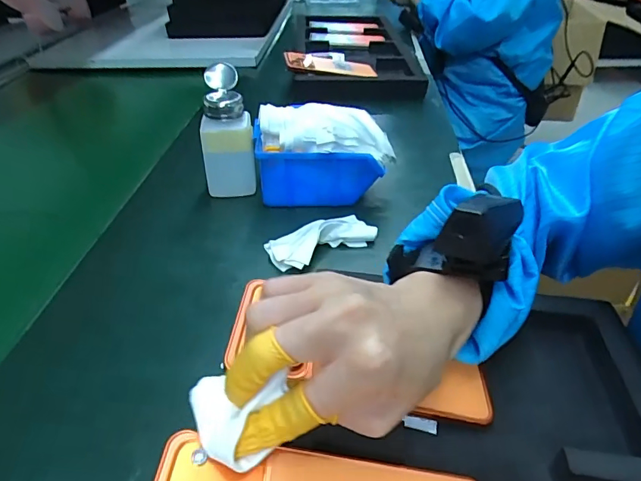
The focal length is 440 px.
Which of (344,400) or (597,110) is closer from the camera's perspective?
(344,400)

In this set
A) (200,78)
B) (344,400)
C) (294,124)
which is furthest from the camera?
(200,78)

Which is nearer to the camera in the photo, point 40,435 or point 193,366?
point 40,435

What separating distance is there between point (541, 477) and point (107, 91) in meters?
0.94

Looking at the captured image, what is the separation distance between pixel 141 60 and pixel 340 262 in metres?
0.65

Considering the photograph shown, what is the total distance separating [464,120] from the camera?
1.11m

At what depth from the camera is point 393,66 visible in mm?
812

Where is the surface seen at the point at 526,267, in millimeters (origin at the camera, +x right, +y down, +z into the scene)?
(132, 17, 280)

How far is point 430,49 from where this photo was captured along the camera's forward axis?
3.593ft

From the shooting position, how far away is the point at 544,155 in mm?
355

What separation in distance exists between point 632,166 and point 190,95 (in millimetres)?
814

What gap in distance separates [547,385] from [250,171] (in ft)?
1.08

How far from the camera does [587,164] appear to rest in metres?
0.30

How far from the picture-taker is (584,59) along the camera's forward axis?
3.364 feet

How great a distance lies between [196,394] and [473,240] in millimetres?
166

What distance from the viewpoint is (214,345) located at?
326 millimetres

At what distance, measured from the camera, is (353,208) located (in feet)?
1.51

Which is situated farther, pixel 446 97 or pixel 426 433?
pixel 446 97

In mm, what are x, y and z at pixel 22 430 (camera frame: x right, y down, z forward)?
(-180, 114, 263)

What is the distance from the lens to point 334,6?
1.28m

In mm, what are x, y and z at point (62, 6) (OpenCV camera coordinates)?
(-553, -501, 937)

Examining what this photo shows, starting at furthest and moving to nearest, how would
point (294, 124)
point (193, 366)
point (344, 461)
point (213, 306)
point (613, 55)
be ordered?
point (613, 55), point (294, 124), point (213, 306), point (193, 366), point (344, 461)

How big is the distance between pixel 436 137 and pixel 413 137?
3.2cm
